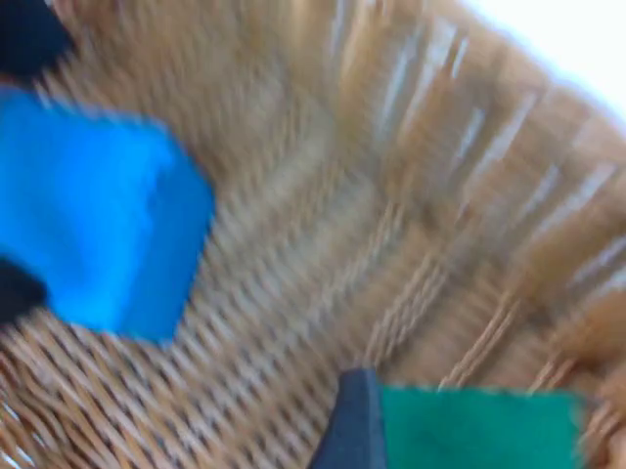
Depth estimate for pixel <71, 114>, please. Measure in centimetres. No need to be exact.
16cm
Say the depth of pixel <553, 143>. Measure in centimetres. No need to be exact.
15cm
What's the straight distance from pixel <24, 449> over to pixel <71, 114> (centimetres)? No need to be exact.
11cm
Find the distance between pixel <260, 201> and pixel <398, 276>. Measure in centimetres. No need to be exact.
5cm
how far between pixel <457, 265> and pixel <553, 143>
Measure in centimetres. No need to be exact.
6cm
How far is pixel <260, 201> from me, looking through this camera (centimetres)? No need to be exact.
20cm
Pixel <24, 449> — depth (centimetres)? No need to be exact.
19cm
Pixel <398, 276> — depth (centimetres)? No need to be exact.
20cm
